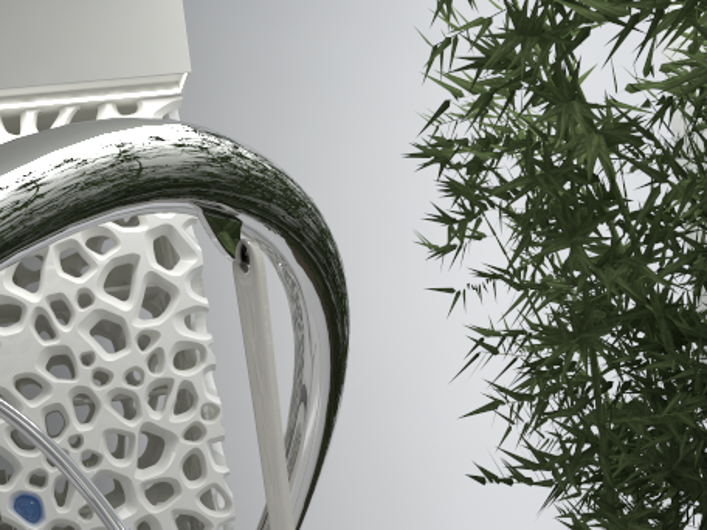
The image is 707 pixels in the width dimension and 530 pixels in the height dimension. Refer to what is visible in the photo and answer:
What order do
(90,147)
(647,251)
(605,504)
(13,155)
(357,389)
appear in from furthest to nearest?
(357,389), (605,504), (647,251), (90,147), (13,155)

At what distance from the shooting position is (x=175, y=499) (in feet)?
19.3

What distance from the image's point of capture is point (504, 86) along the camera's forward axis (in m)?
3.21

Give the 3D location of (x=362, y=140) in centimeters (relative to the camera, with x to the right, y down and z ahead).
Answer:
(5, -76, 859)

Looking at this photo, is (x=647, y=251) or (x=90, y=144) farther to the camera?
(x=647, y=251)

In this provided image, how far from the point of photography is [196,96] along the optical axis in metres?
8.40

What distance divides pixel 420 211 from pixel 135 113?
9.58 feet

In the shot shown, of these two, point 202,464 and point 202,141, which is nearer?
point 202,141

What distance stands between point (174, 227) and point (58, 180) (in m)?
5.32

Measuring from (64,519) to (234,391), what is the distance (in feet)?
8.36

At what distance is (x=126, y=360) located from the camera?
5893mm

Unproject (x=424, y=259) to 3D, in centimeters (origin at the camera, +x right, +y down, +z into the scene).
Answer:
(43, -3, 859)

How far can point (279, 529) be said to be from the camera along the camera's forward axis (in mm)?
972

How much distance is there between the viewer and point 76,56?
559 cm

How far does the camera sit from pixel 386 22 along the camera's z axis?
871 cm

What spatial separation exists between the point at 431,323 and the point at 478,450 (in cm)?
84

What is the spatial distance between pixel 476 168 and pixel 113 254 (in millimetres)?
2274

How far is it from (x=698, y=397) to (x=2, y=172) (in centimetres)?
281

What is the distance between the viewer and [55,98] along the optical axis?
591cm

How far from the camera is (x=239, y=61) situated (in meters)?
8.48

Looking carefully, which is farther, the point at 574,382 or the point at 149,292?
the point at 149,292

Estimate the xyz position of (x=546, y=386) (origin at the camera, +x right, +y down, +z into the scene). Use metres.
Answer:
(0.63, 0.40, 4.52)

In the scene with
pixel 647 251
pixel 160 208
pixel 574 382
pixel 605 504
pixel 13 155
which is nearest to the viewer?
pixel 13 155
